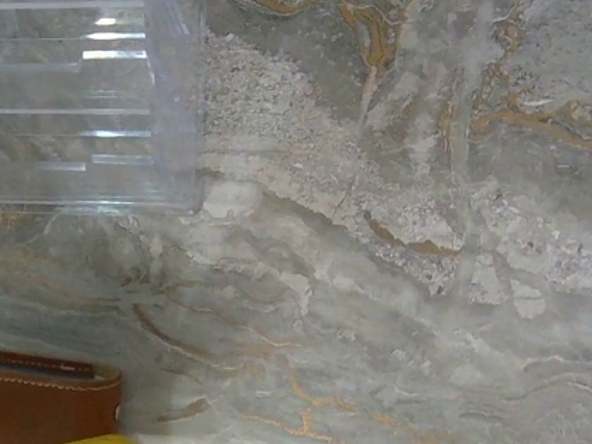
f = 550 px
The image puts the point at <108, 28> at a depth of 232 millimetres.
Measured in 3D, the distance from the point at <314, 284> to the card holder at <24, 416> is 127 millimetres.
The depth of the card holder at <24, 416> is 212 millimetres.
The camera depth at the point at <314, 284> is 224 millimetres.
